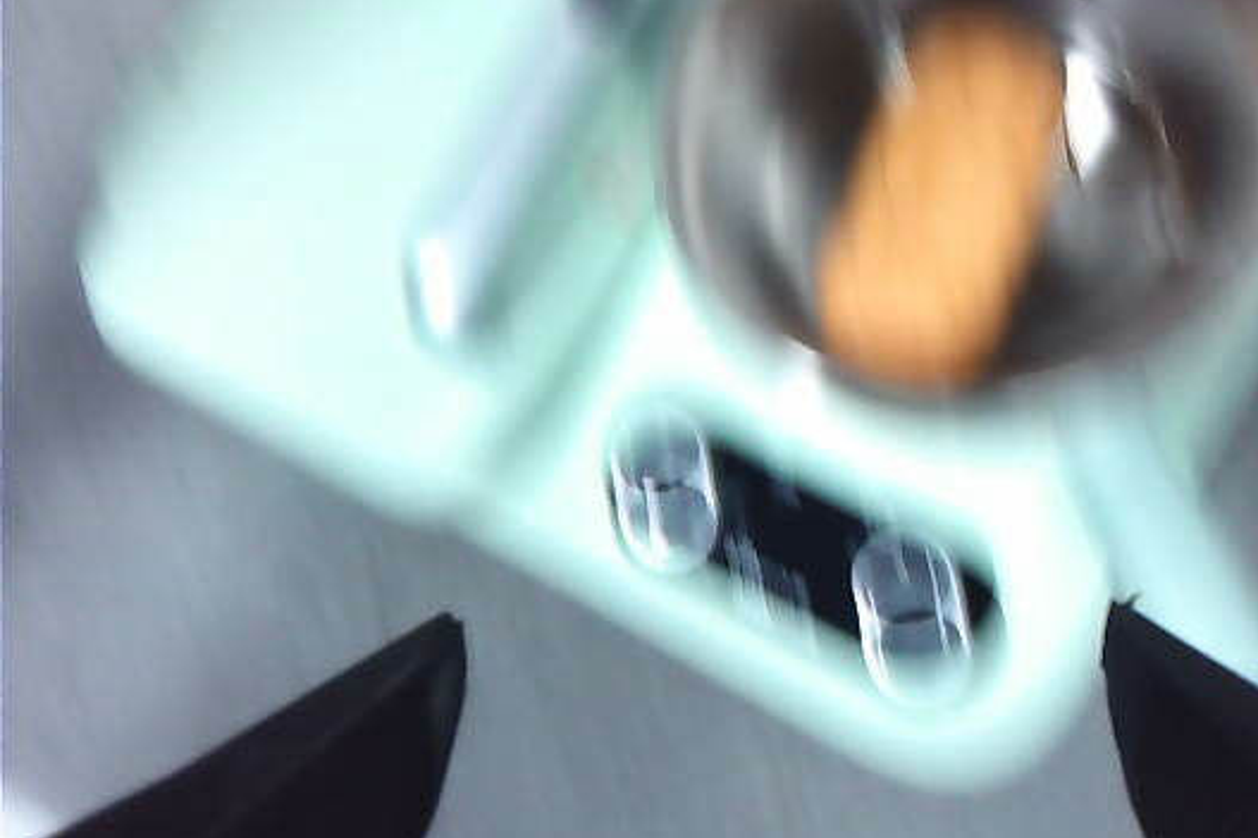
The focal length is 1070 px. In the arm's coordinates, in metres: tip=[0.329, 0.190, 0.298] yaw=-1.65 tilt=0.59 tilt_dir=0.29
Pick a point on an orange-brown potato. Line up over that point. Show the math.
Orange-brown potato: at (936, 204)
Going straight down, the gripper lands at: (939, 609)
Error right in the image ≈ 0.007 m
Error up in the image ≈ 0.096 m
Image right, in the arm's axes = (cos(yaw), sin(yaw)) = (cos(-1.65), sin(-1.65)) = (-0.079, -0.997)
Image up, in the arm's axes = (-sin(yaw), cos(yaw)) = (0.997, -0.079)
Move = error right × image right + error up × image up = 0.007 × (-0.079, -0.997) + 0.096 × (0.997, -0.079) = (0.095, -0.015) m
Target = tip + move = (0.329, 0.190) + (0.095, -0.015) = (0.424, 0.175) m
Distance to move = √(0.095² + (-0.015)²) = 0.096 m
Lined up already (within 0.02 m)? 0.096 ≥ 0.02, so no
